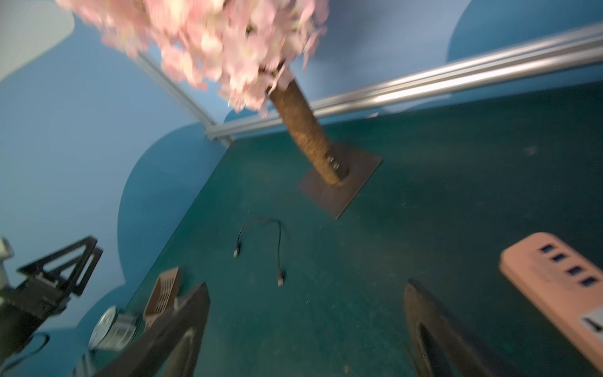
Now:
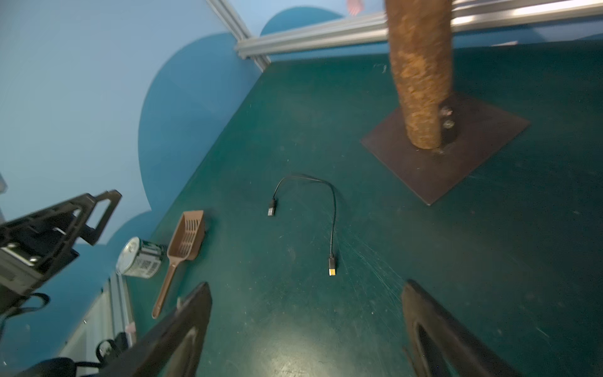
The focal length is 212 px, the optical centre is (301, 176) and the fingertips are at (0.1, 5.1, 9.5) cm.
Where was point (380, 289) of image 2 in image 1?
[311, 283]
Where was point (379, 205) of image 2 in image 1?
[309, 227]
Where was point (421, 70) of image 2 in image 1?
[305, 139]
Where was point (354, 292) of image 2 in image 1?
[295, 292]
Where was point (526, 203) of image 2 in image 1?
[383, 204]
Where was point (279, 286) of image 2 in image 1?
[243, 308]
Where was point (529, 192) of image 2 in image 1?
[384, 197]
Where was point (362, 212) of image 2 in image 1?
[298, 234]
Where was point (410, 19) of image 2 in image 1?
[289, 117]
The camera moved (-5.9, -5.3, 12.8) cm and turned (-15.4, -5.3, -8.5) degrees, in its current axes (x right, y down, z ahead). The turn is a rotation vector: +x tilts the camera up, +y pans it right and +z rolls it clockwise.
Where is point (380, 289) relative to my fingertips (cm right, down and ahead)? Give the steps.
Match in image 1: (311, 283)
Lens distortion: small
Without the rotation = (311, 283) rotated by (15.4, 5.3, 8.5) degrees = (318, 221)
Disparity in y = 221 - 289 = -68 px
Pixels from centre = 221 - 176 = 45 px
Depth = (focal length * move down - pixels from centre * move ahead) / disparity = (212 * (-5.3) - 45 * 12.8) / (-68) = (-1123.6 - 576) / (-68) = -1699.6 / (-68) = 25.0 cm
Right of the camera ~ 9.4 cm
Down from the camera ~ 12.4 cm
From the fingertips = (right, down, depth) - fingertips = (9.4, 12.4, 25.0) - (0.1, 5.1, 9.5) = (9.3, 7.3, 15.5) cm
Between the fingers? no
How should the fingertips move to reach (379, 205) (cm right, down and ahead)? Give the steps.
Match in image 1: (309, 227)
Lens distortion: small
Without the rotation = (309, 227) rotated by (15.4, 5.3, 8.5) degrees = (325, 171)
Disparity in x = 325 - 379 = -54 px
Pixels from centre = 325 - 301 = 24 px
Depth = (focal length * move right - pixels from centre * move ahead) / disparity = (212 * (-5.9) - 24 * 12.8) / (-54) = (-1250.8 - 307.2) / (-54) = -1558 / (-54) = 28.9 cm
Right of the camera ~ 10.7 cm
Down from the camera ~ 3.7 cm
From the fingertips = (right, down, depth) - fingertips = (10.7, 3.7, 28.9) - (0.1, 5.1, 9.5) = (10.6, -1.4, 19.4) cm
Between the fingers? no
